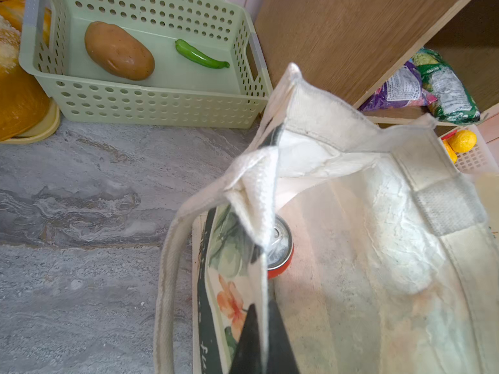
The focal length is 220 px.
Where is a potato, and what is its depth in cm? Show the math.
Location: (119, 53)
Edges: (105, 69), (130, 35)
Span in pixels = √((130 − 105)² + (69 − 35)²) = 42 px
Real span ≈ 6.0 cm
Depth = focal length × real span / span in pixels = 220 × 6.0 / 42 = 31.4 cm
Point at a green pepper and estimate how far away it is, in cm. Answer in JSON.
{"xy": [186, 49], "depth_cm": 38.9}
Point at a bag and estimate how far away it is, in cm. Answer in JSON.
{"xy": [424, 256], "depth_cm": 20.7}
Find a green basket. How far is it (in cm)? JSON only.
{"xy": [192, 95], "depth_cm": 28.9}
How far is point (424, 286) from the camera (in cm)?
20.9
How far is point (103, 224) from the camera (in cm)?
26.3
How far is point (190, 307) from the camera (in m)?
0.266
